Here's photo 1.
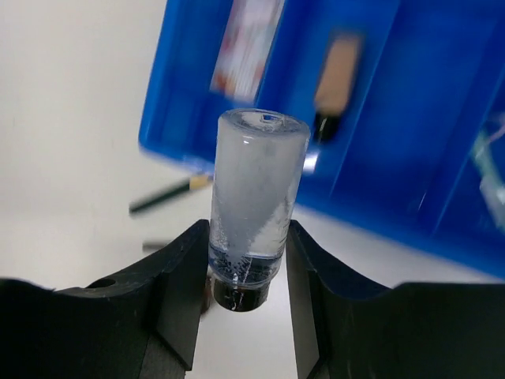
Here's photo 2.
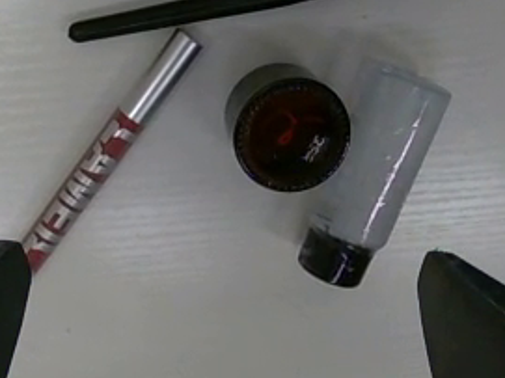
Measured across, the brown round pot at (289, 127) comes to 5.0cm.
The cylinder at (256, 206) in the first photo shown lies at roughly 11.2cm from the camera.
